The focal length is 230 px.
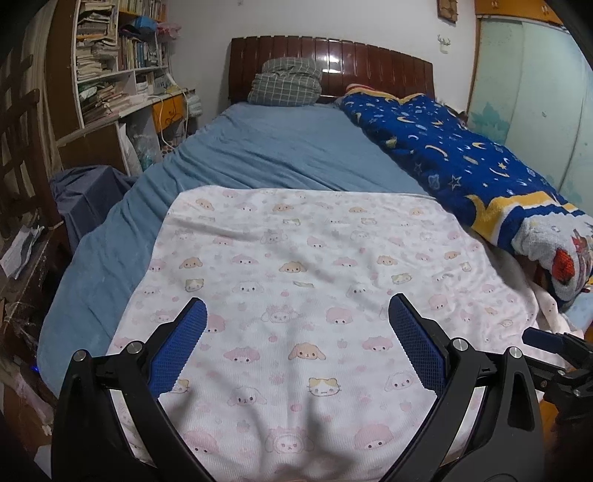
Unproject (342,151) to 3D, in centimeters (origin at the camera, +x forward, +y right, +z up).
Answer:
(73.6, 15.8, 29.6)

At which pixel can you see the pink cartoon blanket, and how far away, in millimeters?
(315, 267), 328 millimeters

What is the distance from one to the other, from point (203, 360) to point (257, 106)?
1.464m

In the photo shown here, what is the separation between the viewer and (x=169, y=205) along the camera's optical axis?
41.2cm

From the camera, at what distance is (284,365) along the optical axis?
0.195 metres

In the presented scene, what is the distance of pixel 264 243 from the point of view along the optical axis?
14.03 inches

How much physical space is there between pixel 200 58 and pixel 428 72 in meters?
2.092

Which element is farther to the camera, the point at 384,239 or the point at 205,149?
the point at 205,149

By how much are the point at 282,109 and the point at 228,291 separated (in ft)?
4.246

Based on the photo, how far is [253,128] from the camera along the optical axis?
0.895 m

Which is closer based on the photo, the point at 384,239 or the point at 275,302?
the point at 275,302

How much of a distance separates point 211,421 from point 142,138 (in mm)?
1432

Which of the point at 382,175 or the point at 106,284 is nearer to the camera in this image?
the point at 106,284

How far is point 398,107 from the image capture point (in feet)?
4.152

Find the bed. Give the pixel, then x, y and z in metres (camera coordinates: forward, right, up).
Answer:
(281,155), at (0.655, -0.043, 0.245)

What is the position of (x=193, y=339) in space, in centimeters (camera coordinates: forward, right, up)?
(8.9, -4.7, -4.6)

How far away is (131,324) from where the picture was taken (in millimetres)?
220

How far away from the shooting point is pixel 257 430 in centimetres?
13.5

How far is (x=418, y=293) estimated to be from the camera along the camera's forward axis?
287mm
